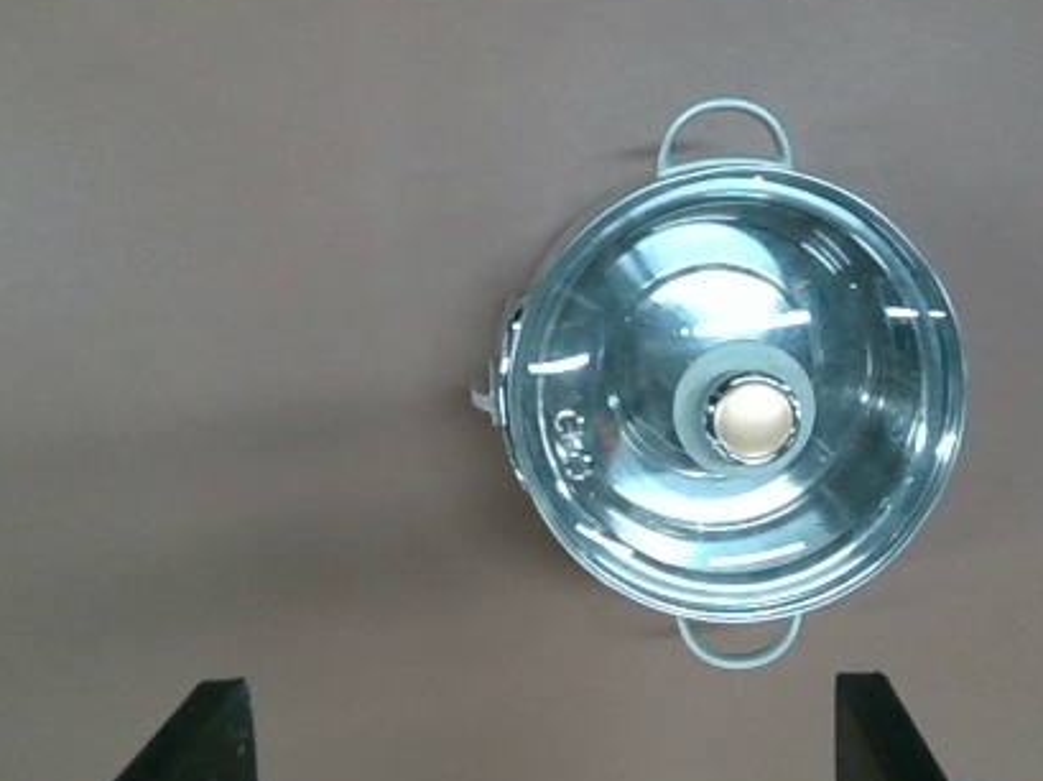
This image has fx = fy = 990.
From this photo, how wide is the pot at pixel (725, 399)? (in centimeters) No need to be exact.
Somewhere near 26 cm.

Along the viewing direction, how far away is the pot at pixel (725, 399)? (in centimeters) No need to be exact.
About 48 cm from the camera.

